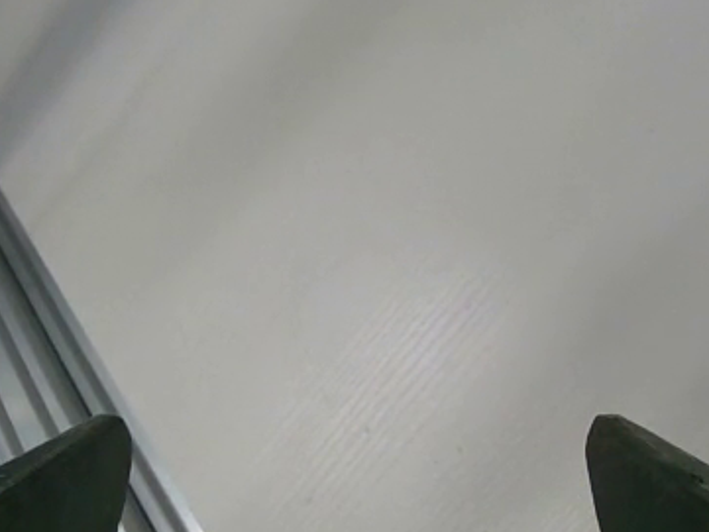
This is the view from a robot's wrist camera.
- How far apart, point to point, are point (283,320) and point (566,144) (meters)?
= 0.170
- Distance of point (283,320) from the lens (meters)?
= 0.414
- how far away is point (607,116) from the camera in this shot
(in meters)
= 0.354
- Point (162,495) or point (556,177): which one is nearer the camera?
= point (556,177)
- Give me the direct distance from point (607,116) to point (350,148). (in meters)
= 0.141
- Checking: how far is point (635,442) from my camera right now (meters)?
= 0.126
